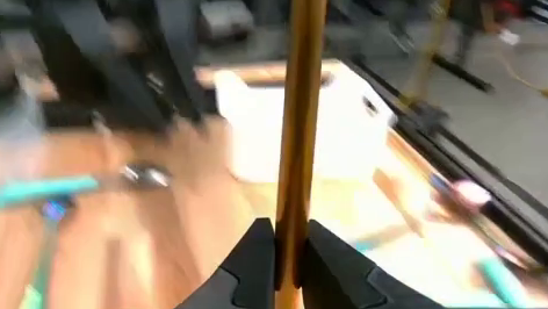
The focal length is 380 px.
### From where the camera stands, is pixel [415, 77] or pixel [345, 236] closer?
pixel [345, 236]

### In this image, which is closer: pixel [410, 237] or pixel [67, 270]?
pixel [67, 270]

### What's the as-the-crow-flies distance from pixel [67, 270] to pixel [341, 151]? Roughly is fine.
31cm

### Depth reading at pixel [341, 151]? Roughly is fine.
44cm

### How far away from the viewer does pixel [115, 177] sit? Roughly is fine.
43cm

